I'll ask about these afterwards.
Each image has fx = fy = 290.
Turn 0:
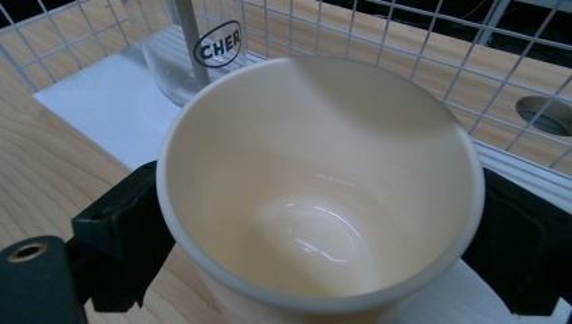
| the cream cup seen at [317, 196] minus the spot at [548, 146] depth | -68 mm. |
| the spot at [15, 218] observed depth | 186 mm. |
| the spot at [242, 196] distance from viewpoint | 126 mm. |
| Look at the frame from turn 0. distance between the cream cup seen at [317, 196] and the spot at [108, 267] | 100 mm. |
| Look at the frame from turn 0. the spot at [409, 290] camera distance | 54 mm. |
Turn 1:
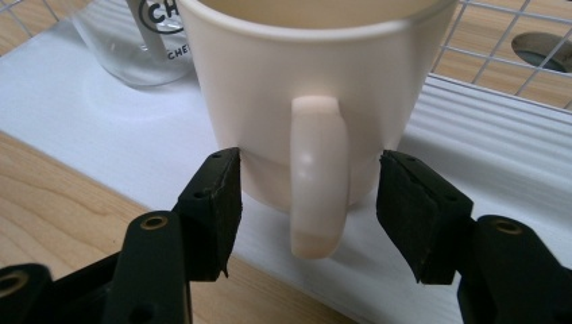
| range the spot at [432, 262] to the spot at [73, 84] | 225 mm. |
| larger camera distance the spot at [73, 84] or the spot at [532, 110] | The spot at [73, 84]. |
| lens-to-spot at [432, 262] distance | 74 mm. |
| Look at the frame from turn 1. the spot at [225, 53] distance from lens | 71 mm. |
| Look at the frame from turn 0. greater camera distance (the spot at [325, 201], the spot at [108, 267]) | The spot at [325, 201]. |
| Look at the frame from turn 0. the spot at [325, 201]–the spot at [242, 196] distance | 44 mm. |
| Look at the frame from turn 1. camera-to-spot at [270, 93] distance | 75 mm. |
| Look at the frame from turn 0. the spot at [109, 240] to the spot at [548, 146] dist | 278 mm. |
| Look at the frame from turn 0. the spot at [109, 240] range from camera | 61 mm. |
